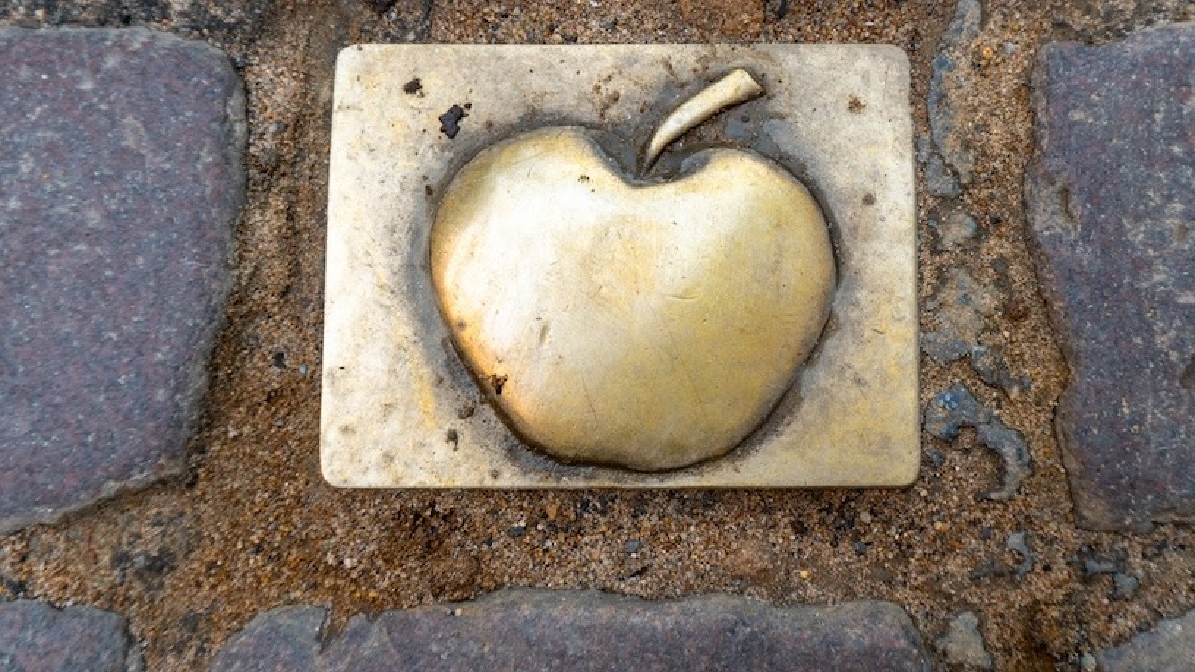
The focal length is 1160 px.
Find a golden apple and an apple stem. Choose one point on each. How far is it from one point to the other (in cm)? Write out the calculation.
Golden apple: pixel (633, 289), depth ≈ 26.3 cm
Apple stem: pixel (700, 110), depth ≈ 28.0 cm
Difference across the image ≈ 4.5 cm
Depth difference = 28.0 - 26.3 = 1.7 cm
Total distance = √(difference across the image² + depth difference²) = √(4.5² + 1.7²) = 4.8 cm
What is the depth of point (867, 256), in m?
0.282
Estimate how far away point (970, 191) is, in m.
0.288
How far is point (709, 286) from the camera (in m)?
0.265
